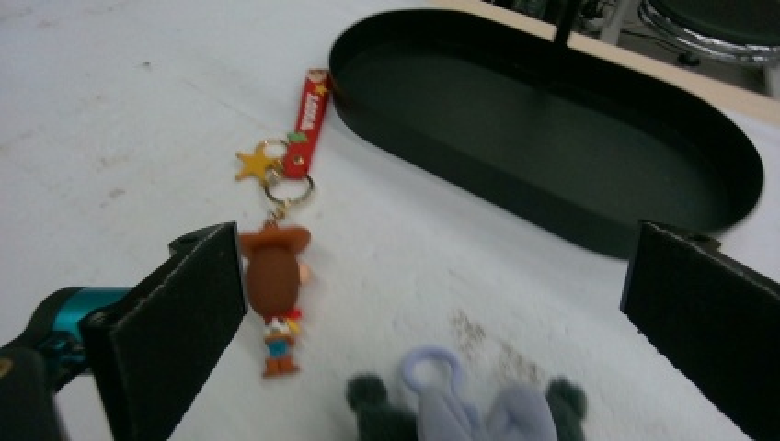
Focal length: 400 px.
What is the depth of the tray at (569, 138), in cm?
27.4
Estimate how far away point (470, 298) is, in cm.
21.0
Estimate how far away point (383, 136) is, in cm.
26.7
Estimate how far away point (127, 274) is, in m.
0.21
